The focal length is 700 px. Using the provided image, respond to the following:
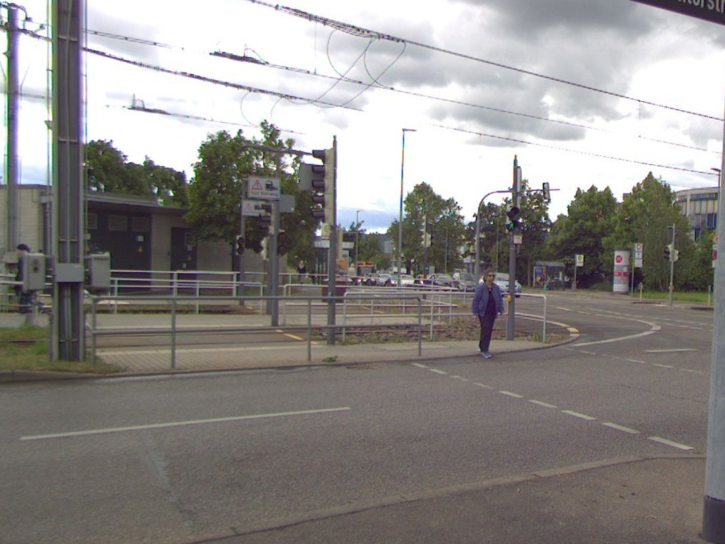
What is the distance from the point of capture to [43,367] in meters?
9.71

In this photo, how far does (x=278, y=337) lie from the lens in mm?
14613

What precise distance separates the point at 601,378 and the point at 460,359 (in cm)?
259

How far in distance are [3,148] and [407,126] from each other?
18448 mm

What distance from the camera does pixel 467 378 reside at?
30.5 feet

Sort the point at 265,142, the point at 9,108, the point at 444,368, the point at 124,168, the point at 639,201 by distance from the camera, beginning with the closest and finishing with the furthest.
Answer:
the point at 444,368
the point at 9,108
the point at 265,142
the point at 124,168
the point at 639,201

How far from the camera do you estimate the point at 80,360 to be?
32.8 feet

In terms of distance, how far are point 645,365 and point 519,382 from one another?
2.97m

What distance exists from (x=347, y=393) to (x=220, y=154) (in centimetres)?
2448

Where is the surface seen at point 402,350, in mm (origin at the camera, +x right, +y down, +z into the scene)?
(717, 1295, 12162)

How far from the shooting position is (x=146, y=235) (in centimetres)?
3269

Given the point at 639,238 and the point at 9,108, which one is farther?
the point at 639,238

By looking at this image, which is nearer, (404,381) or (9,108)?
(404,381)

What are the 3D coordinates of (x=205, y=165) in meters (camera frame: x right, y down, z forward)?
(-6.84, -4.58, 33.43)

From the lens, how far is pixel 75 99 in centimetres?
1069

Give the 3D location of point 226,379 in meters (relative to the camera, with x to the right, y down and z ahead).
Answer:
(-1.64, 1.29, 9.20)

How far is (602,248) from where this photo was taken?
74.3m

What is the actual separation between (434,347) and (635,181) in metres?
65.4

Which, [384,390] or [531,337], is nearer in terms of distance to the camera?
[384,390]

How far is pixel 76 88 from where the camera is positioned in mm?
10657

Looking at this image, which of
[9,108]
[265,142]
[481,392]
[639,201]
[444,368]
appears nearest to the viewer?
[481,392]

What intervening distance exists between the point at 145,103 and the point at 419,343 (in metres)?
12.4

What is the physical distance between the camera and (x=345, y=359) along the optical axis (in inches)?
441
